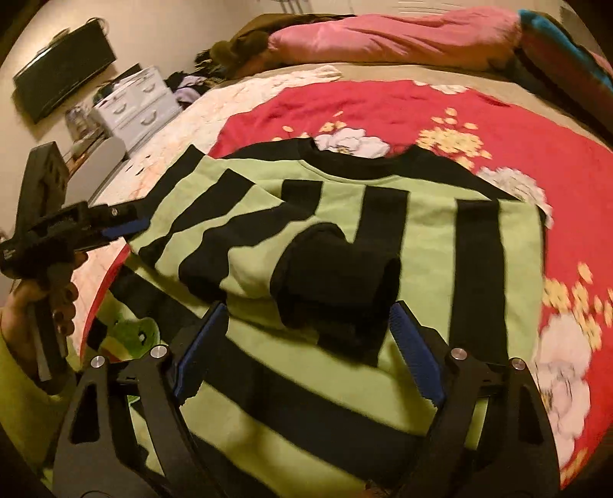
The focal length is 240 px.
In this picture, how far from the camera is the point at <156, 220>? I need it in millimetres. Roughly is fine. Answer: around 231 millimetres
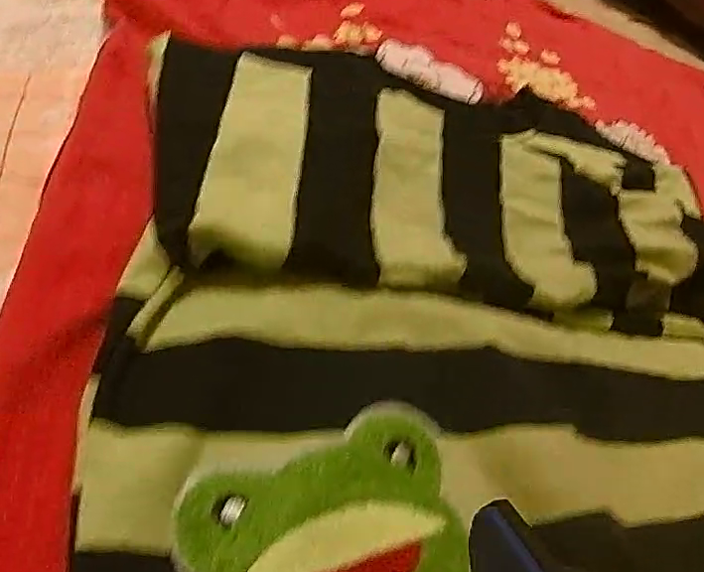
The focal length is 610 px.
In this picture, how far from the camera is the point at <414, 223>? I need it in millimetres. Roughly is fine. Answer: around 317 millimetres
